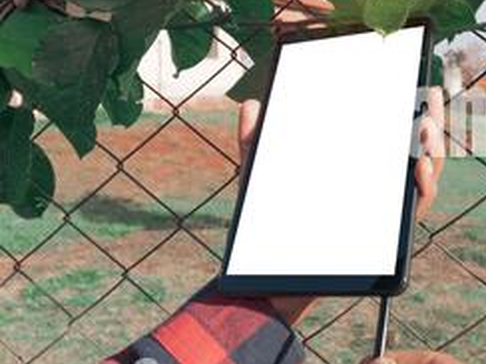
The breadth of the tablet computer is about 11.8 cm.
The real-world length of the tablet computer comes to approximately 19.1 cm.
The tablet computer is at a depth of 108.3 cm.
